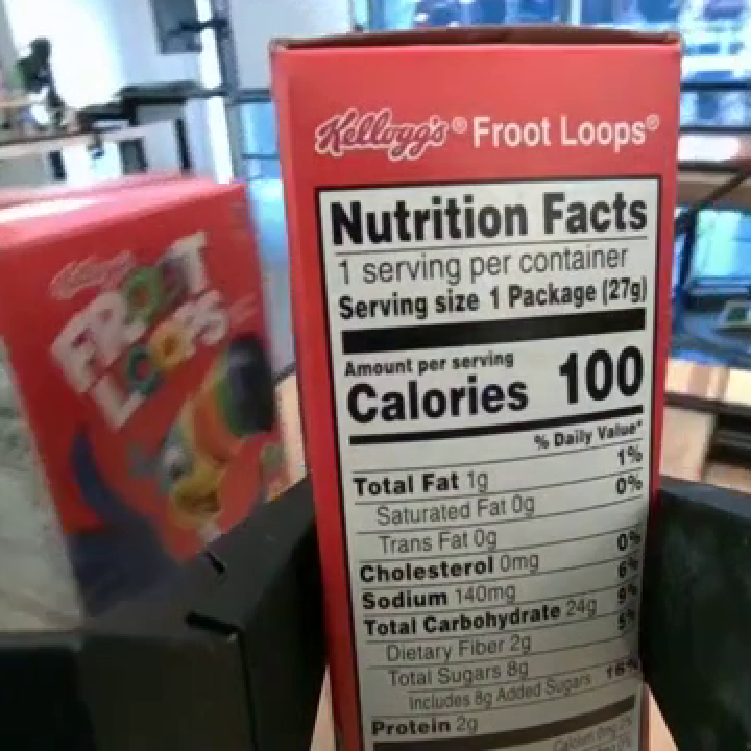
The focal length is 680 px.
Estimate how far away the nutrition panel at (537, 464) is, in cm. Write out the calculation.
True size ≈ 3.8 cm
Endpoints: (338, 464), (651, 464)
Apparent size = 651 − 338 = 313 px
Depth = focal length × true size ÷ apparent size = 680 × 3.8 ÷ 313 = 8.3 cm
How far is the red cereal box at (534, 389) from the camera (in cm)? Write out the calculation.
True size ≈ 4.3 cm
Endpoints: (301, 389), (662, 389)
Apparent size = 662 − 301 = 361 px
Depth = focal length × true size ÷ apparent size = 680 × 4.3 ÷ 361 = 8.1 cm
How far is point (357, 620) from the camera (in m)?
0.082
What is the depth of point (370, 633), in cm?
8.3
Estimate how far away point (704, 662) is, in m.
0.071
